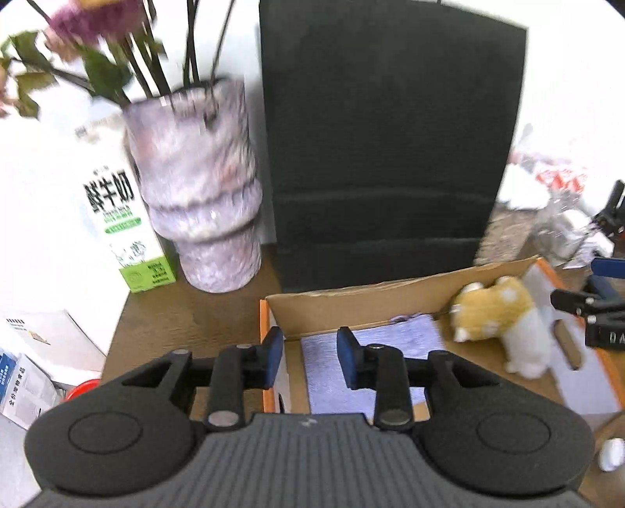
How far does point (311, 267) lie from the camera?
0.33 meters

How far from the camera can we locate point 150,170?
228 mm

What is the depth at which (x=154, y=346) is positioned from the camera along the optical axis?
0.29 meters

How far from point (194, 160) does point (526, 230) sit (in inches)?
16.30

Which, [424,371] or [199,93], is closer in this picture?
[424,371]

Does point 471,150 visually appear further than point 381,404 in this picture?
Yes

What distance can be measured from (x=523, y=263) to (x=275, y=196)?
29.0cm

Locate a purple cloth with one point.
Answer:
(371, 340)

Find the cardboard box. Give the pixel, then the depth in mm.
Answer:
(352, 301), 267 mm

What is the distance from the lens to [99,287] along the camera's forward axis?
0.48 metres

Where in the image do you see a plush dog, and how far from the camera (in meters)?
(504,317), 0.248 meters

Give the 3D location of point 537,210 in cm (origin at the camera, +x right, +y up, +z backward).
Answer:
(30.8, 6.9, -30.4)

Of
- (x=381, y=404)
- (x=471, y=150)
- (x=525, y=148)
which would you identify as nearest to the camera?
(x=381, y=404)

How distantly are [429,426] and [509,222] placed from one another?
0.36 m

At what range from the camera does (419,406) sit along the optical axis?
22.7cm

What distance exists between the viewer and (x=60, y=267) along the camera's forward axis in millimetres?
435

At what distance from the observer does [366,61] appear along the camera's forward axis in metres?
0.19

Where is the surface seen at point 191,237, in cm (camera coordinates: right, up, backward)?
(-11.7, 2.3, -26.9)

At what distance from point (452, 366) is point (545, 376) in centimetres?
27.4

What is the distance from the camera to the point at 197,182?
23.8 cm
